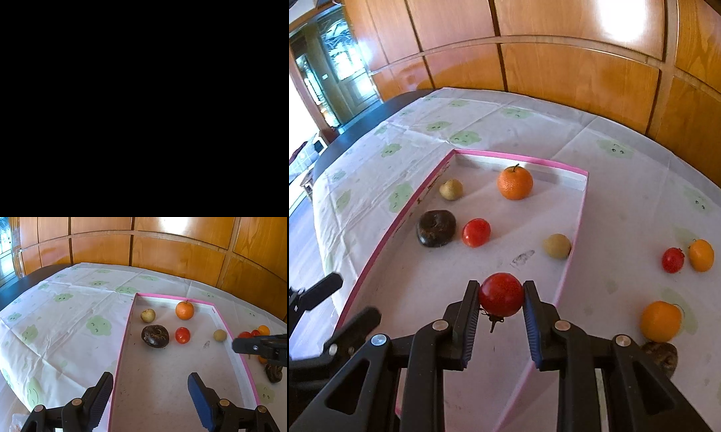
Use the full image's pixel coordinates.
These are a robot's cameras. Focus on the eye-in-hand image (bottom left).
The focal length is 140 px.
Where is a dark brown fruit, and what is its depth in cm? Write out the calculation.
Pixel: (155, 336)
Edge pixels: (141, 336), (169, 336)
Size in pixels = 169 - 141 = 28 px
Physical size: about 4.3 cm
Depth = focal length * physical size / size in pixels = 140 * 4.3 / 28 = 21.5 cm
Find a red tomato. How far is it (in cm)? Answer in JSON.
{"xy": [182, 335], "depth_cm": 22.0}
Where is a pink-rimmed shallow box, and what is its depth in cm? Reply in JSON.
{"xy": [122, 351], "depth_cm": 18.1}
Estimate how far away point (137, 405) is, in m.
0.153
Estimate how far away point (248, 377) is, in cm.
16.4
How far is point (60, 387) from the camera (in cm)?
15.4
